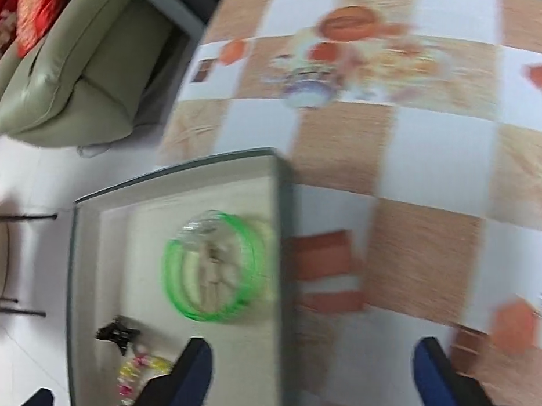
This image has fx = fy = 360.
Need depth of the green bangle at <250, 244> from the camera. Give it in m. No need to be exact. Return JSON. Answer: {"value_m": 0.23}
